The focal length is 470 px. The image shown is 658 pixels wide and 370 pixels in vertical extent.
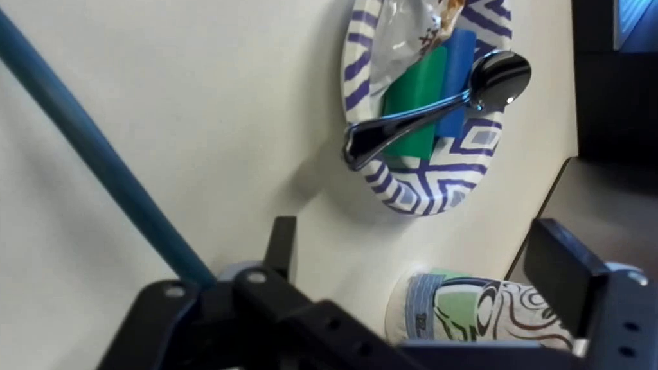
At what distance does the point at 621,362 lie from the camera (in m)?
0.08

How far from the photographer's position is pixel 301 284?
0.792 ft

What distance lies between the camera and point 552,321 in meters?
0.24

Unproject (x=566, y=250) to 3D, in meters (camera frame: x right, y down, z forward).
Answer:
(0.068, 0.019, 0.137)

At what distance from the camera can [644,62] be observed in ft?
1.48

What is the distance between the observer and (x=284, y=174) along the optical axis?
220 mm

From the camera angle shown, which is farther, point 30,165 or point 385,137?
point 385,137

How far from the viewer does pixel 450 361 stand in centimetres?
9.1

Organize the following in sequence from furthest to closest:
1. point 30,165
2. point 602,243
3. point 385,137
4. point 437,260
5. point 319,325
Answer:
point 602,243
point 437,260
point 385,137
point 30,165
point 319,325

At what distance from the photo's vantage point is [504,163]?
404mm

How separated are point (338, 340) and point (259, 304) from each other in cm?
2.5

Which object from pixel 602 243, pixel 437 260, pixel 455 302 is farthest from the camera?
pixel 602 243

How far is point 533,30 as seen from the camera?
0.40 meters

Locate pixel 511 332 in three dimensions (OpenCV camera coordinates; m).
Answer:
(0.095, 0.077, 0.247)

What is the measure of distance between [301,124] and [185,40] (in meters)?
0.07

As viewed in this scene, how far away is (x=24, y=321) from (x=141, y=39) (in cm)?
10.0

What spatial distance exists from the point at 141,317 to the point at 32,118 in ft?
0.26

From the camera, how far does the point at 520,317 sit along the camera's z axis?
0.25 m

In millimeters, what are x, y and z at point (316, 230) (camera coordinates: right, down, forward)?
(-7, 23, 244)

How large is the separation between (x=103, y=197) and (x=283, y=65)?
3.71 inches

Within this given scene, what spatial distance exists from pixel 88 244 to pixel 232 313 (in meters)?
0.08

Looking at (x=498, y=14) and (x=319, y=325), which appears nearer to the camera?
(x=319, y=325)

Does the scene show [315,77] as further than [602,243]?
No
